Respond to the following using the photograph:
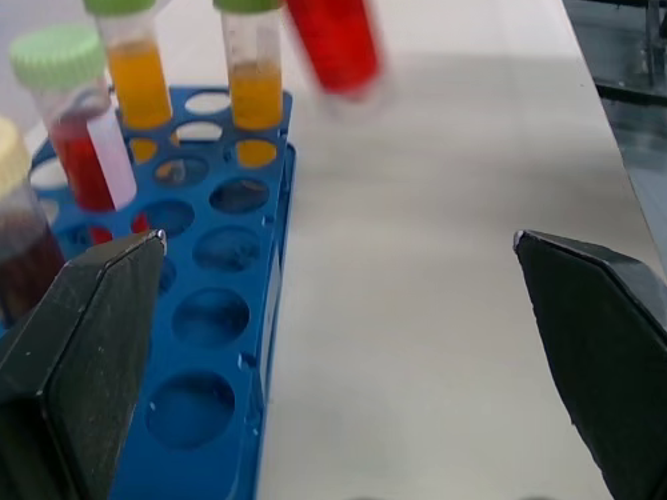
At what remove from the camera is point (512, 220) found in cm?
29.3

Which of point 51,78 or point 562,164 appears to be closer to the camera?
point 51,78

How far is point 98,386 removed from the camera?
0.226 feet

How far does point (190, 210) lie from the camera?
0.235 metres

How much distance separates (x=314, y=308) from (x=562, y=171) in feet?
0.606

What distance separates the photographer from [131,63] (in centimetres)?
25.6

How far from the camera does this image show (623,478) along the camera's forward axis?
0.075 metres

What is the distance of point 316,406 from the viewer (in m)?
0.210

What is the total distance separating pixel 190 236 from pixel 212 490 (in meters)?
0.105

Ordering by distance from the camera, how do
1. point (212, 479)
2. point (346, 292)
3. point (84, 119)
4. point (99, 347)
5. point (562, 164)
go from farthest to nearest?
point (562, 164)
point (346, 292)
point (84, 119)
point (212, 479)
point (99, 347)

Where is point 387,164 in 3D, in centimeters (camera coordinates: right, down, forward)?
(3.3, -5.3, 32.8)

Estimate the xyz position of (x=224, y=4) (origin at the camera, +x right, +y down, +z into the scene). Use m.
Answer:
(-0.050, -0.113, 0.233)

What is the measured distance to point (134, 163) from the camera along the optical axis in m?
0.262

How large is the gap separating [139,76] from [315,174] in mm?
116

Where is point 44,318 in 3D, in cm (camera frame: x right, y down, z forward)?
(-3.7, 0.9, 6.5)

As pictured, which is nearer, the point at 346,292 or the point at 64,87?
the point at 64,87

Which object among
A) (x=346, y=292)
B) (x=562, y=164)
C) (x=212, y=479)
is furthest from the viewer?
(x=562, y=164)

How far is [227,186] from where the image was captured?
0.833ft

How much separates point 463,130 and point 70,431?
335 millimetres

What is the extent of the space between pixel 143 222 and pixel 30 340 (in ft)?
0.593

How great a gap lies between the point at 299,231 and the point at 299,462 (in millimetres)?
128

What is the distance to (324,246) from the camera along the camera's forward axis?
0.910ft

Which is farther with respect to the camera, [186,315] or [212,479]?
[186,315]
